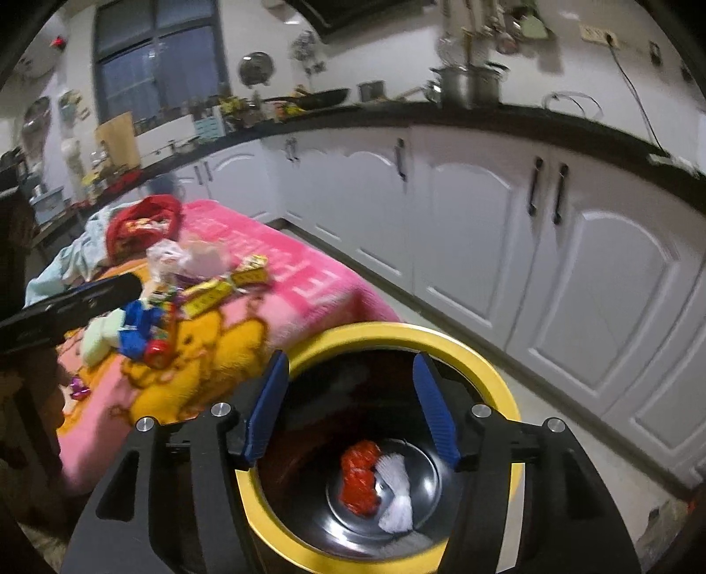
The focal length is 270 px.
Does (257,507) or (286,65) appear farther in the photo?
(286,65)

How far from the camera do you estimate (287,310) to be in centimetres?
28.5

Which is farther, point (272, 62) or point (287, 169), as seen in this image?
point (272, 62)

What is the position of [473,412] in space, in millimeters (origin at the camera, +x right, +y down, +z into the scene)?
(39, 39, 74)

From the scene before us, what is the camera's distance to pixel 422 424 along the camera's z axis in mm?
371

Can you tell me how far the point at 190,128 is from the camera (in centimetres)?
153.1

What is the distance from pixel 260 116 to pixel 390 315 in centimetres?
207.5

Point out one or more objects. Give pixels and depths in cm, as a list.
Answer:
- crumpled red wrapper (360, 477): 34.4 cm
- yellow-rimmed trash bin (494, 375): 23.0 cm

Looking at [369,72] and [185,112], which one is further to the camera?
[185,112]

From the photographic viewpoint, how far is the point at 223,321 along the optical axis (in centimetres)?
28.0

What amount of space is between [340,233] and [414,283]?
454mm

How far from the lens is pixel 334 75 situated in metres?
1.405

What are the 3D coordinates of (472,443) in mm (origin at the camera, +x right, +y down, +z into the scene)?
(36, 46, 65)

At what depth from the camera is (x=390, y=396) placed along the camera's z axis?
1.187ft

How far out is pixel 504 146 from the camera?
0.444 m

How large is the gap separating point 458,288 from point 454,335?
8.56 inches

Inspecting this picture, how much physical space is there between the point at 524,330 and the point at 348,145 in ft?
2.701

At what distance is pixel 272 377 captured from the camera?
101 mm
